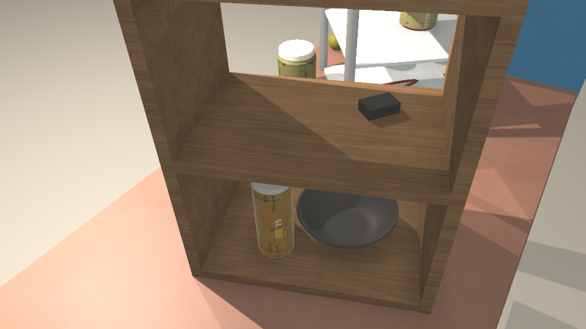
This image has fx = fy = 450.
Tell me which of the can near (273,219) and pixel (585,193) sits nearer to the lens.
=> can near (273,219)
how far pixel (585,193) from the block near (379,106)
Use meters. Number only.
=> 1.759
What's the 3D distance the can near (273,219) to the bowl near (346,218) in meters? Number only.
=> 0.152
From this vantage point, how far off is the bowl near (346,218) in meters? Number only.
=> 0.694
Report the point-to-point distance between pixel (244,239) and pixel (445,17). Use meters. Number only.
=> 0.632
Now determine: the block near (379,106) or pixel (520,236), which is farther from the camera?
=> pixel (520,236)
